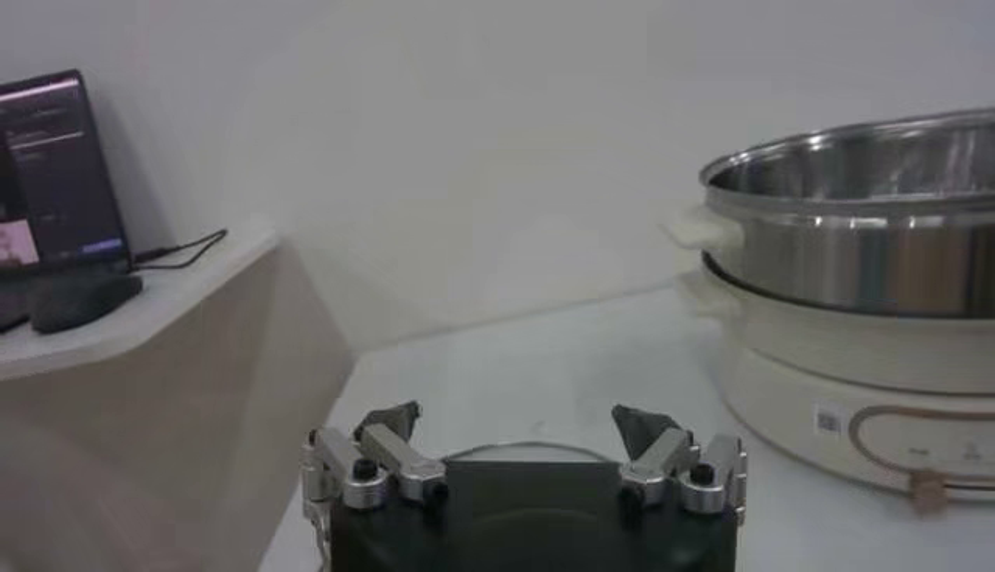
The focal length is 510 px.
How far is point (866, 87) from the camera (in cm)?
68.1
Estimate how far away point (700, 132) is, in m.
0.695
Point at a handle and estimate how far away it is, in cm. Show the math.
Pixel: (700, 229)
Edge pixels: (661, 226), (740, 226)
Apparent span = 740 - 661 = 79 px
Physical span ~ 6.6 cm
Depth = focal length * physical span / apparent span = 510 * 6.6 / 79 = 42.6 cm
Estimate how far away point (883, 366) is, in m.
0.332
